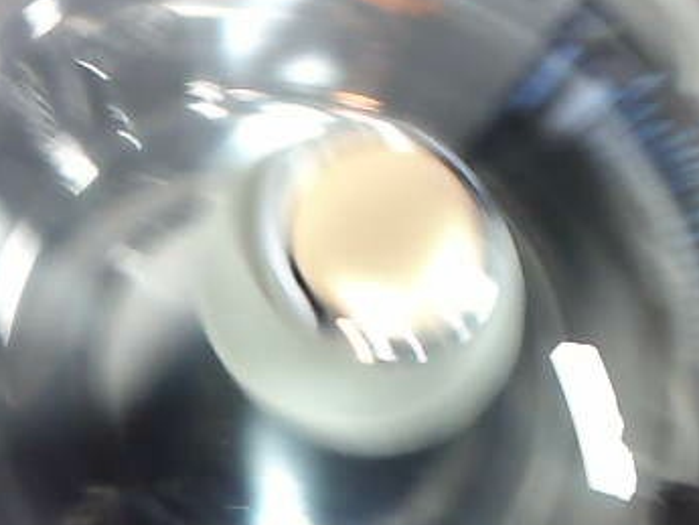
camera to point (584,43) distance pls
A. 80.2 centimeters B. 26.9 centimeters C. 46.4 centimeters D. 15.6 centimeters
B

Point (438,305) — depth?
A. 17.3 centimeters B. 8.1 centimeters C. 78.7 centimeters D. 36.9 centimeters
A

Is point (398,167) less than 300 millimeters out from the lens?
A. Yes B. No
A

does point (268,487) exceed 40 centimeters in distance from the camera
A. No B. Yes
A

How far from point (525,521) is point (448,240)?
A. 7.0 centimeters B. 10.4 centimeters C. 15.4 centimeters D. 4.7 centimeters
C

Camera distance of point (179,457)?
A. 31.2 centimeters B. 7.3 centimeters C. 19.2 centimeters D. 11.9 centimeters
A

